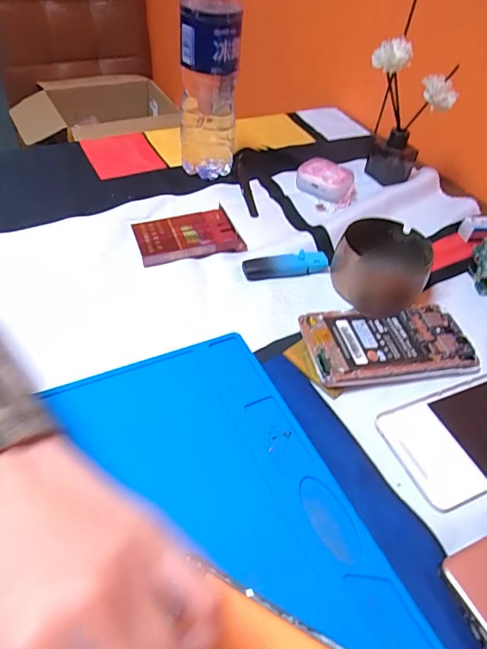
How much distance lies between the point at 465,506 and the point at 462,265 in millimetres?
268

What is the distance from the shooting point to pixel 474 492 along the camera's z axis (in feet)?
0.978

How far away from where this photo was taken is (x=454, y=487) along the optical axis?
0.301 meters

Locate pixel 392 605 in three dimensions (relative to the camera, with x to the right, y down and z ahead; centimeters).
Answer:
(8.3, 15.6, 24.9)

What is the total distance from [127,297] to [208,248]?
0.357 feet

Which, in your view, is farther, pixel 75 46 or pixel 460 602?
pixel 75 46

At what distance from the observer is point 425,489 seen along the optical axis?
299 millimetres

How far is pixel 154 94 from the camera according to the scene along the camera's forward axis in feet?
4.141

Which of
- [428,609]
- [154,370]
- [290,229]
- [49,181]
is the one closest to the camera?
[428,609]

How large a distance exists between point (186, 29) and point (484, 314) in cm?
40.0

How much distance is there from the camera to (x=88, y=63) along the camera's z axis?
1.243 metres

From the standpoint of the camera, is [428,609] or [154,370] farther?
[154,370]

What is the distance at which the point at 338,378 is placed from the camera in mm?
338

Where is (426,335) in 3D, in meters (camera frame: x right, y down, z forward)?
(0.155, 0.009, 0.378)

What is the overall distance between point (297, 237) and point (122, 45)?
42.33 inches

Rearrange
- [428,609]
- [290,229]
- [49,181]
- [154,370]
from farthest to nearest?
[49,181] → [290,229] → [154,370] → [428,609]

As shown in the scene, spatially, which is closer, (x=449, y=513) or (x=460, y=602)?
(x=460, y=602)

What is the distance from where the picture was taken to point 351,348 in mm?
361

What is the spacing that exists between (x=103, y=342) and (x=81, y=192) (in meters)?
0.187

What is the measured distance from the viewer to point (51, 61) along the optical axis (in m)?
1.238

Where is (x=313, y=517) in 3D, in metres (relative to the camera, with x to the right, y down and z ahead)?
(0.043, 0.120, 0.279)

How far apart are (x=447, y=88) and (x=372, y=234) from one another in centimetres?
20.7

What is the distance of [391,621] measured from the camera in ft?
0.797
